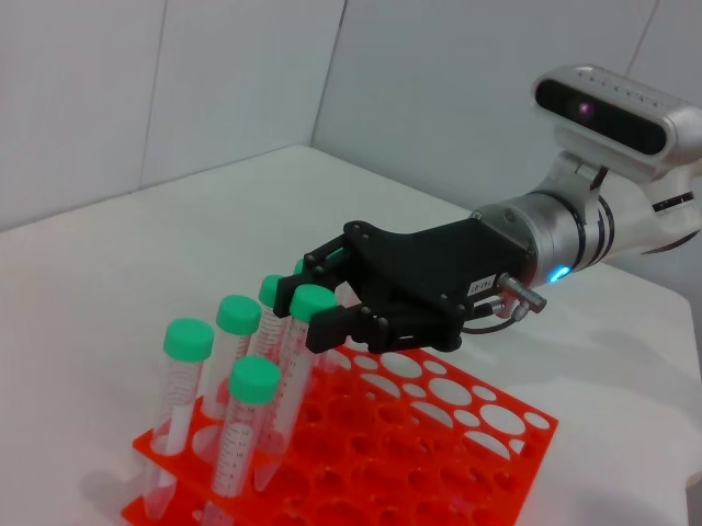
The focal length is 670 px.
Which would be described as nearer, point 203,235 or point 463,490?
point 463,490

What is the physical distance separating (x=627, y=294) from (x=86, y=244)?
61.8 centimetres

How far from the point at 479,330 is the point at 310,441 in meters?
0.291

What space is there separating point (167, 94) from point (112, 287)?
0.779 feet

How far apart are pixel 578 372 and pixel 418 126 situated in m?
0.460

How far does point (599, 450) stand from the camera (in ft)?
1.649

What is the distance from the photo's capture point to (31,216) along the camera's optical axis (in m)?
0.562

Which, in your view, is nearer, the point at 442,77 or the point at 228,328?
the point at 228,328

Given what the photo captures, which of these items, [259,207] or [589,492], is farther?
[259,207]

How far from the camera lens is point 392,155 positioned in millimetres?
969

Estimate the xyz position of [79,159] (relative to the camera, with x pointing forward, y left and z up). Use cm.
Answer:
(58.4, 22.9, 9.3)

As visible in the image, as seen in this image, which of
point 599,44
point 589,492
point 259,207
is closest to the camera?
point 589,492

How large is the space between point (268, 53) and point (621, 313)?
1.655 feet

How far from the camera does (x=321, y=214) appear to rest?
2.513ft

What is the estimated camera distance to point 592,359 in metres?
0.635

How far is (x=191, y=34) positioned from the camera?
649 mm

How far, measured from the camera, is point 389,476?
34.6cm

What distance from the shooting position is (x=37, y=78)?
19.99 inches

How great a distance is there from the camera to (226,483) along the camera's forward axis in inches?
11.31

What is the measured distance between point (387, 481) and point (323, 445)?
0.038 metres

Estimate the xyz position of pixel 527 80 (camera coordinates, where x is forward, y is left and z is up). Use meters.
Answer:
(0.876, -0.238, 0.242)

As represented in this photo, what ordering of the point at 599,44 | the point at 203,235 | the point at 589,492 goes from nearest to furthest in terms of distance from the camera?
the point at 589,492 < the point at 203,235 < the point at 599,44

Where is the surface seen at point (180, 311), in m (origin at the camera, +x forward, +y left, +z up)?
(0.503, 0.123, -0.034)
